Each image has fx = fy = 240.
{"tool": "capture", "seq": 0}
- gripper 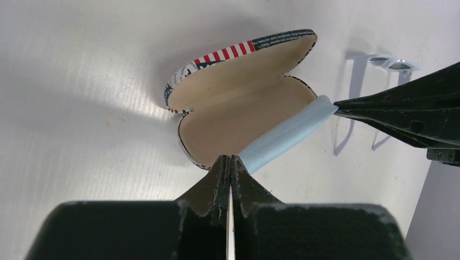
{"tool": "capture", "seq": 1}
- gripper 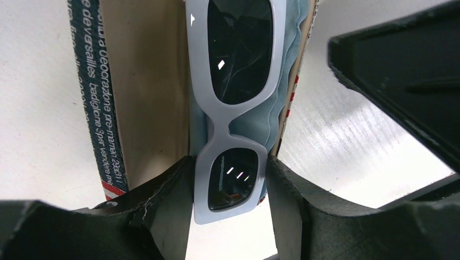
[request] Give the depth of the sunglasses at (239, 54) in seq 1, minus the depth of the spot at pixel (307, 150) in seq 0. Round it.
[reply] -22 cm
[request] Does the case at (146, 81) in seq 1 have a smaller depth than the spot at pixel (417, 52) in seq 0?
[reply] Yes
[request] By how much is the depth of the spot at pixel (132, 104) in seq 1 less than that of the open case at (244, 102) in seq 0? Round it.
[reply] 13 cm
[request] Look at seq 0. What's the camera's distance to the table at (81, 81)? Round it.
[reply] 16 cm
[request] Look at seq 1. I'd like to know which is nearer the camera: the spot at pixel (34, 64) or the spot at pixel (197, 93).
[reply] The spot at pixel (197, 93)
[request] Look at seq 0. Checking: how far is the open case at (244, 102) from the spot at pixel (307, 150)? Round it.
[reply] 14 cm
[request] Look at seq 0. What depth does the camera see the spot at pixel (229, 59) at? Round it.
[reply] 17 cm
